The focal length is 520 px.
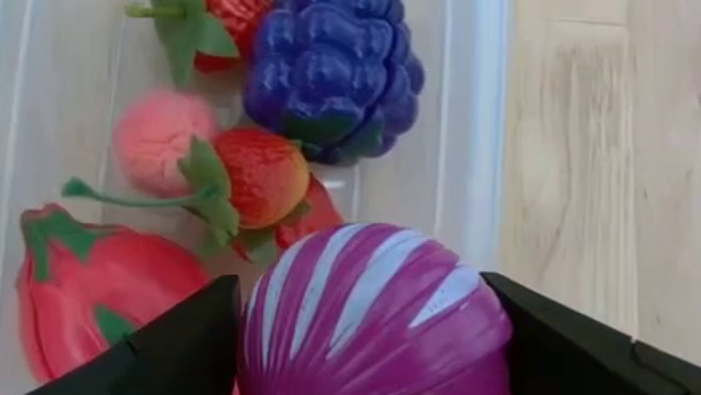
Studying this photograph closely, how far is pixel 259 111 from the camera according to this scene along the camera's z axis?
0.445 ft

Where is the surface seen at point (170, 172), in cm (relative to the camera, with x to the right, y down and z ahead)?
(-4.6, -0.6, 13.0)

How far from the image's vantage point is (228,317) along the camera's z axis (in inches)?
3.46

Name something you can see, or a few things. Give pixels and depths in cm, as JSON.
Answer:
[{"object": "glossy purple-and-white striped ball", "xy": [372, 344], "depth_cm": 7.9}]

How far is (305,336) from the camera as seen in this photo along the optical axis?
81 mm

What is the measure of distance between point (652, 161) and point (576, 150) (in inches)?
1.27

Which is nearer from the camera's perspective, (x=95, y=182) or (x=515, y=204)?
(x=95, y=182)

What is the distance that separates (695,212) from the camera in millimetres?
210

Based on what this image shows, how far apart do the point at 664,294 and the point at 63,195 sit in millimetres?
215

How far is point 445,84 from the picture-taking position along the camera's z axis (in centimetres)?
18.7

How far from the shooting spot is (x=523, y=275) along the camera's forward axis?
0.624 feet

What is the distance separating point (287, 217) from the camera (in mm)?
129

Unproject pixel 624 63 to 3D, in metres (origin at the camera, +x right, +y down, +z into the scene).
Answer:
(0.103, -0.050, 0.206)

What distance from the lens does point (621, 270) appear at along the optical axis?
200 mm

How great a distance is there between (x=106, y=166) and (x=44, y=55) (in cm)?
3.9

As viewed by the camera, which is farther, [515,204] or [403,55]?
[515,204]

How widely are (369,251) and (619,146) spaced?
0.15 meters

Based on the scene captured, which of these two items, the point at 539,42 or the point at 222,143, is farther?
the point at 539,42
